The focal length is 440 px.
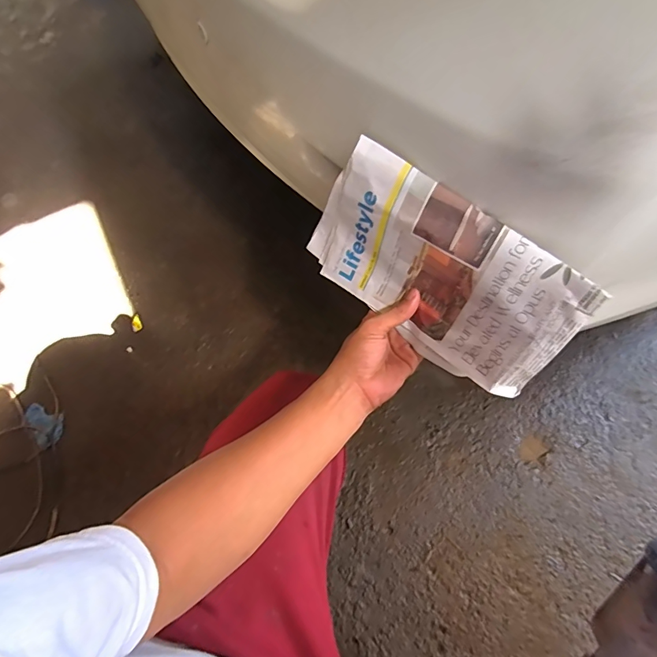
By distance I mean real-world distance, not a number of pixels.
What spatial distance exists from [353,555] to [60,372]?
74.3 cm

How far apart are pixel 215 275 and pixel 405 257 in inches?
28.62

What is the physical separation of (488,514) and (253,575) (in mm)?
538

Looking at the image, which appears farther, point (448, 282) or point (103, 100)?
point (103, 100)

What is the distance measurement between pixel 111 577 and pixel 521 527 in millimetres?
760

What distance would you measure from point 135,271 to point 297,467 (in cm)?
83.9

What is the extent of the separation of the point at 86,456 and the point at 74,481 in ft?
0.164

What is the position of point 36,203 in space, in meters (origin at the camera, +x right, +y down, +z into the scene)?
(-0.794, -0.340, 1.183)

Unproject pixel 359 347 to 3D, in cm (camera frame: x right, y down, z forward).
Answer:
(3.3, 2.0, 45.6)

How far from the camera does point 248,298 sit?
1054 millimetres

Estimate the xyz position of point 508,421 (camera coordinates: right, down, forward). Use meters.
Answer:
(0.374, 0.193, 0.906)

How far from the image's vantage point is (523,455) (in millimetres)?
880

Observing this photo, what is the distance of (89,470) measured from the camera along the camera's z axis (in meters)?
0.886

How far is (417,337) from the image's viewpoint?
48.7 centimetres

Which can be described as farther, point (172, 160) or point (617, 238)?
point (172, 160)

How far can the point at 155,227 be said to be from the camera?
1146 mm

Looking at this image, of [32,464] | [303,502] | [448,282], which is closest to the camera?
[448,282]

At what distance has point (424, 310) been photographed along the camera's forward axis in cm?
47.3

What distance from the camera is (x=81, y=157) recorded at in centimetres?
123.6

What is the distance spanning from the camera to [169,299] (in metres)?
1.052

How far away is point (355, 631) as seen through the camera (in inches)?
29.69

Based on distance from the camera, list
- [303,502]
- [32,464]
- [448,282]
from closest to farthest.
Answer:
[448,282], [303,502], [32,464]

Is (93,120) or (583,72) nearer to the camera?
(583,72)
